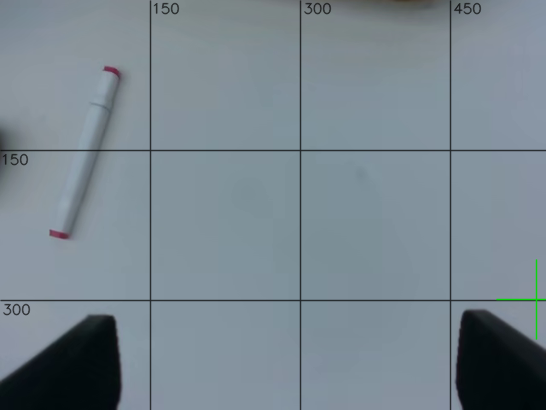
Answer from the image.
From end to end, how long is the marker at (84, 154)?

15.7 cm.

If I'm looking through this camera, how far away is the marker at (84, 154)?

43.5 cm.

